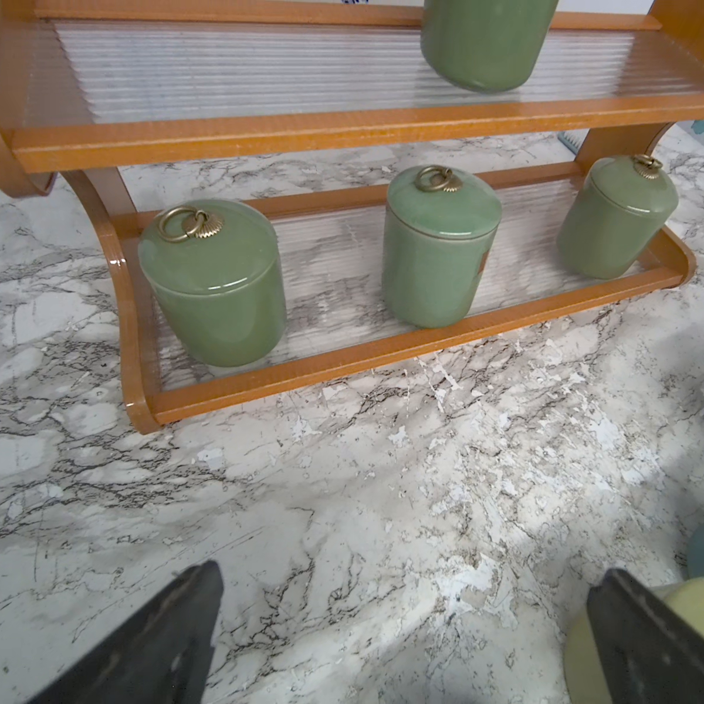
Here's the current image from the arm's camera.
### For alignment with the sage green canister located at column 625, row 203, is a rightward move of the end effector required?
yes

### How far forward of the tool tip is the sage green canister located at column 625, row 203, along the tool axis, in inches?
About 10.7 inches along the axis.

